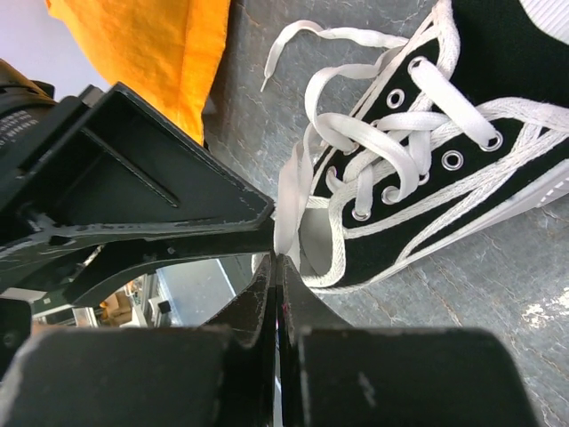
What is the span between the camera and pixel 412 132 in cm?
15.0

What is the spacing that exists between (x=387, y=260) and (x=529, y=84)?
9.8 cm

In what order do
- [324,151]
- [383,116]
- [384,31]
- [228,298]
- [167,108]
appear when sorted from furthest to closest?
[228,298] > [167,108] > [384,31] > [324,151] > [383,116]

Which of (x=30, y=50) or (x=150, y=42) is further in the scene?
(x=30, y=50)

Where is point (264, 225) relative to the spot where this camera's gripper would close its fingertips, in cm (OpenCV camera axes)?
(-0.7, -1.5, 2.3)

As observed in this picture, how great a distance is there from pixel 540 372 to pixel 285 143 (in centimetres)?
24.6

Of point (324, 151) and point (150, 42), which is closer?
point (324, 151)

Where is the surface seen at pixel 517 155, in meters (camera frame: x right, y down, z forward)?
(0.090, -0.023, 0.132)

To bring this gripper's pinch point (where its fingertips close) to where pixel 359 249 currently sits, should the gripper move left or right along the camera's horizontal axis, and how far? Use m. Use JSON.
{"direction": "right", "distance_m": 0.041}

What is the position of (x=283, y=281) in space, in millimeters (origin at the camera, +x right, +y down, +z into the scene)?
(0, 21, 109)

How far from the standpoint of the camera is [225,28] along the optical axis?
34.4 centimetres

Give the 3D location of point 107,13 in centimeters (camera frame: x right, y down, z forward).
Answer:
(-17.1, -19.5, 33.4)

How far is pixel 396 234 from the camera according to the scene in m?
0.167

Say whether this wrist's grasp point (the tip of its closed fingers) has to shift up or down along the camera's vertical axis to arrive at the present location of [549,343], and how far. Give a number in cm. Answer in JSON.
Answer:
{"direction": "down", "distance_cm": 4.6}

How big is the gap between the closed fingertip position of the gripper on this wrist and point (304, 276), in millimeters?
102

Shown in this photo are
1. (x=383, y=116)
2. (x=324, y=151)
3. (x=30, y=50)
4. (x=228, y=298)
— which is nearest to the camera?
(x=383, y=116)

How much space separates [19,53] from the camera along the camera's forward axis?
613mm

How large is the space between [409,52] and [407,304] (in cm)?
16.9

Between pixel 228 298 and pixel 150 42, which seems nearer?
pixel 150 42

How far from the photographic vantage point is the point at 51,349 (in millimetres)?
33

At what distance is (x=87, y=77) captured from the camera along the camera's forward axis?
70.2cm

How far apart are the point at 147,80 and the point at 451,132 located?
0.331 meters

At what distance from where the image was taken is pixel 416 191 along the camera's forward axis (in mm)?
156

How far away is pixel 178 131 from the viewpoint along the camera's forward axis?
0.140 metres

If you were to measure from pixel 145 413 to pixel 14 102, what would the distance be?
19.6 cm

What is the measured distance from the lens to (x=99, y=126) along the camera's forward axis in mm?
141
